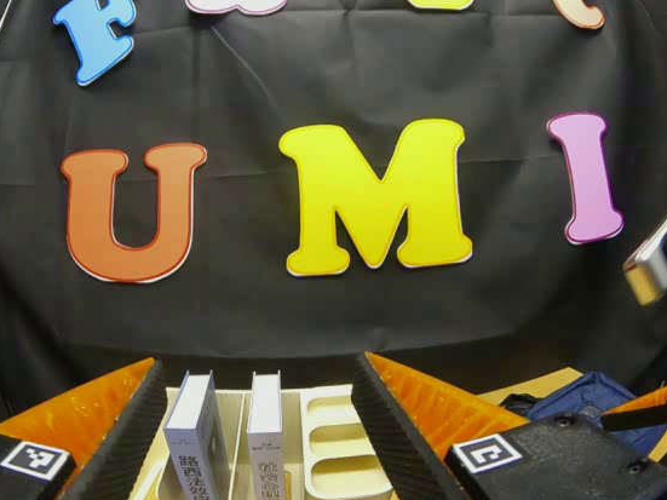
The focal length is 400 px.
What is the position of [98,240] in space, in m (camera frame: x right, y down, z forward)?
(-0.428, -0.008, 0.610)

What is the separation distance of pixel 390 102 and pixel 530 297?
511 millimetres

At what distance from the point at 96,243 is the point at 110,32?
0.558 meters

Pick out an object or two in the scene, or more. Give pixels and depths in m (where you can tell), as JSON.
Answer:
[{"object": "bag", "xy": [588, 394]}, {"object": "rack", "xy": [346, 472], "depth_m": 0.355}]

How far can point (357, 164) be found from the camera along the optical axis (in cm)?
65.8

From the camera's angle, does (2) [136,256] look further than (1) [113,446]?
Yes

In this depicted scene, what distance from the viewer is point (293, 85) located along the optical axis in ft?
2.161

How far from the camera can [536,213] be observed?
0.668 m

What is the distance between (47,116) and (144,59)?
25.9 centimetres

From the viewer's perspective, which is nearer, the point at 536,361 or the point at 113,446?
the point at 113,446

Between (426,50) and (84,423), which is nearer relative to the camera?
(84,423)

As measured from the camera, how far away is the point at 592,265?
0.698 m

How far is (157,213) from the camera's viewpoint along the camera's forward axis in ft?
2.055

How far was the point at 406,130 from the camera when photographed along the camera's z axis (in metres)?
0.665

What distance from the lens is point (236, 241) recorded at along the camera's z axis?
2.112ft

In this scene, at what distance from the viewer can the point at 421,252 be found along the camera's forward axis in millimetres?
679

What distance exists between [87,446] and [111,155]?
0.685m

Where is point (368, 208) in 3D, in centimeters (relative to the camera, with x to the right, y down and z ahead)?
(6.2, -8.0, 66.3)
